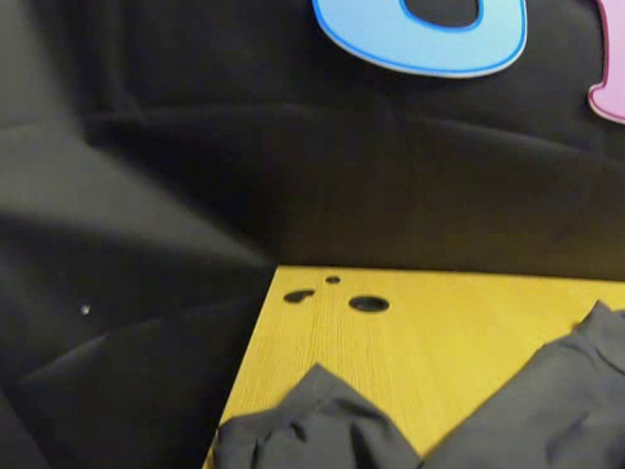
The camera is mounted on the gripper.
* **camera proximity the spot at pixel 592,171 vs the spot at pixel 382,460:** spot at pixel 382,460
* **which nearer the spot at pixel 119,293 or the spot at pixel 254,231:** spot at pixel 119,293
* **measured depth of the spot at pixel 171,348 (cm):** 56.8
